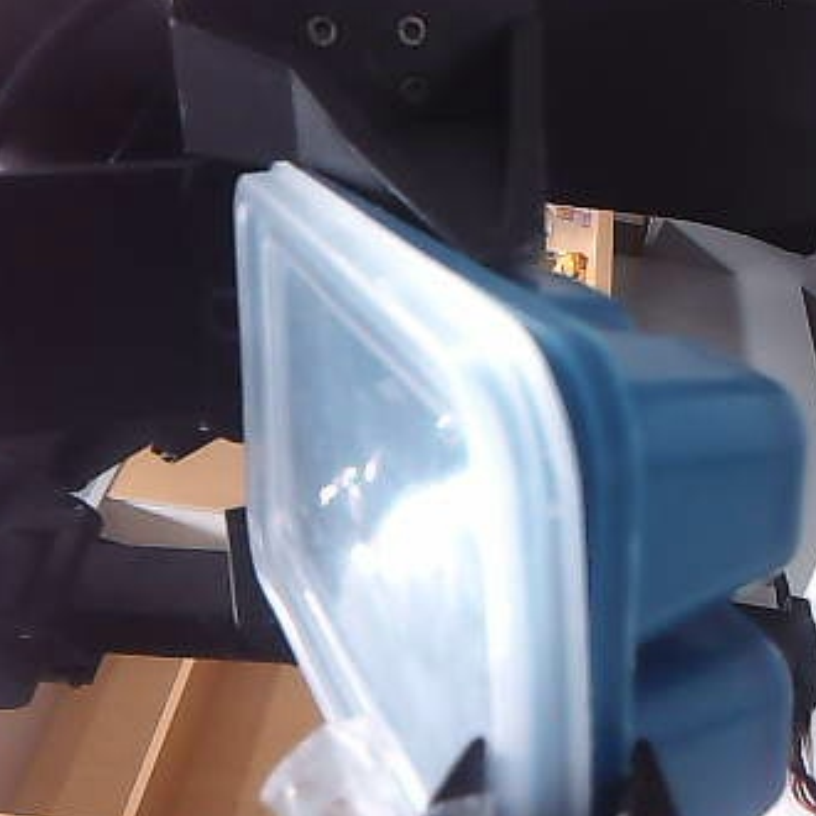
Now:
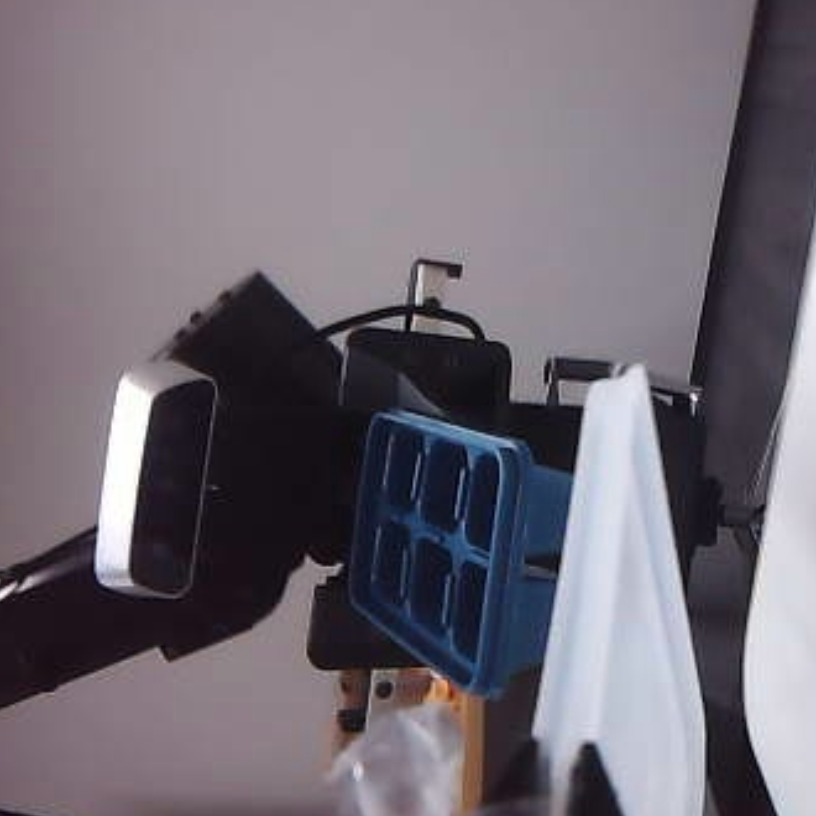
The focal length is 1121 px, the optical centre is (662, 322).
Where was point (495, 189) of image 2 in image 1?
out of view
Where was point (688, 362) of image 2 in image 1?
out of view
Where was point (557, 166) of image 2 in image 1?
out of view
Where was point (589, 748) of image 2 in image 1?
on the gripper
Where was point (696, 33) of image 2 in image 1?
out of view
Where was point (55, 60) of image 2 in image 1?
out of view
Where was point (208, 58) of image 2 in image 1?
out of view
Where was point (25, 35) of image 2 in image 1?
out of view
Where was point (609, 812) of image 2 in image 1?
on the gripper
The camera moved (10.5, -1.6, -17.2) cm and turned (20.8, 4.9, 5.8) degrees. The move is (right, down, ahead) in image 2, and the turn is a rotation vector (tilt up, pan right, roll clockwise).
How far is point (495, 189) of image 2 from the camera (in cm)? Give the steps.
In image 1: out of view, so can't triangulate
Estimated depth: about 303.2 cm
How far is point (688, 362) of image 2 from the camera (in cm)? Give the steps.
In image 1: out of view, so can't triangulate
Estimated depth: about 370.2 cm
